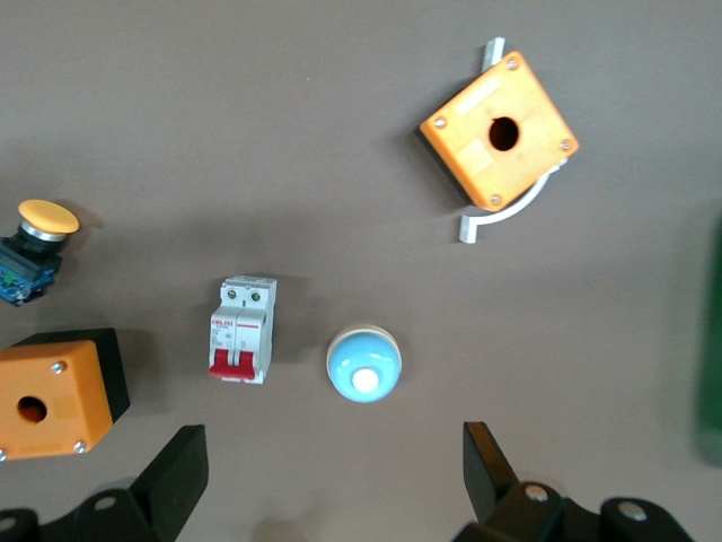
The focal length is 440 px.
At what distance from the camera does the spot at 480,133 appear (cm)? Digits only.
28.8
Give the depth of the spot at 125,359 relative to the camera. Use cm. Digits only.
38.0
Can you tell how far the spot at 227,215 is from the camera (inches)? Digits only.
14.0
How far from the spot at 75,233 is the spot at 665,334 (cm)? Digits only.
51.8
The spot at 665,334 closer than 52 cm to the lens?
yes
